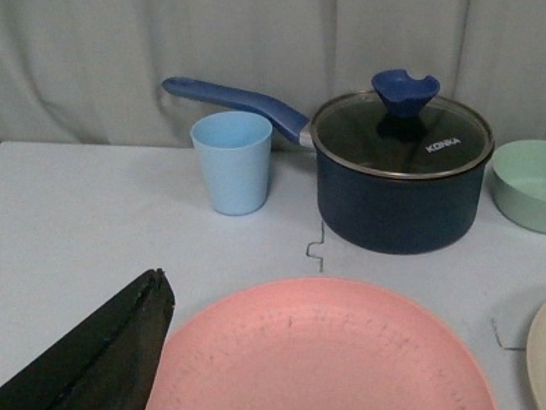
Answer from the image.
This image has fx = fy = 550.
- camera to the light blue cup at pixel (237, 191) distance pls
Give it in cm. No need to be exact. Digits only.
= 53
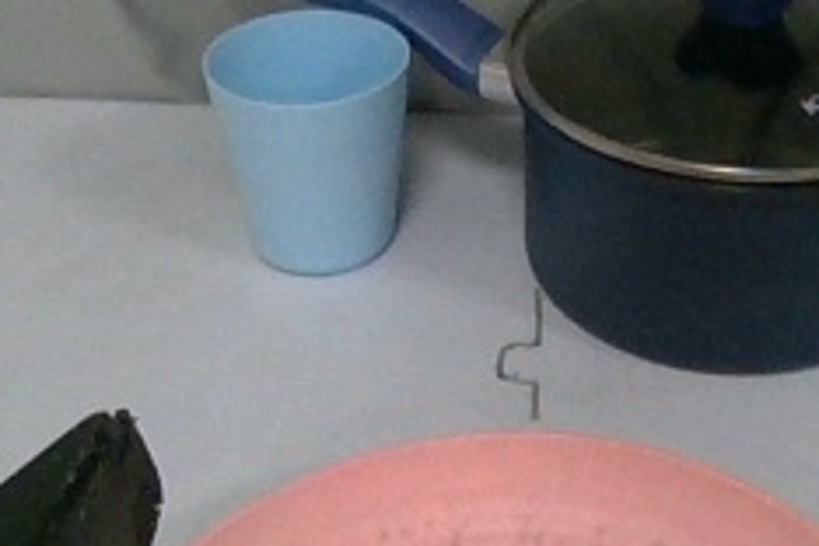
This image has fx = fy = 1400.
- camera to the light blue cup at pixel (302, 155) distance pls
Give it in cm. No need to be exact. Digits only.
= 51
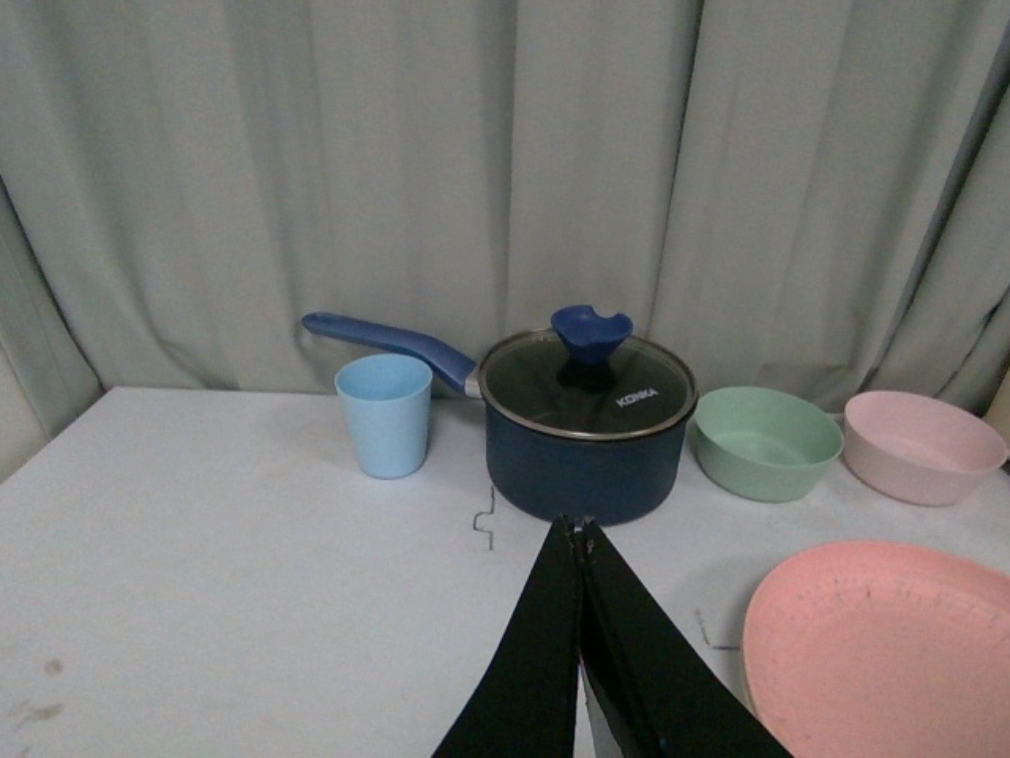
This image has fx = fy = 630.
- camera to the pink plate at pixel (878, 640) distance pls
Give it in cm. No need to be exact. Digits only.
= 39
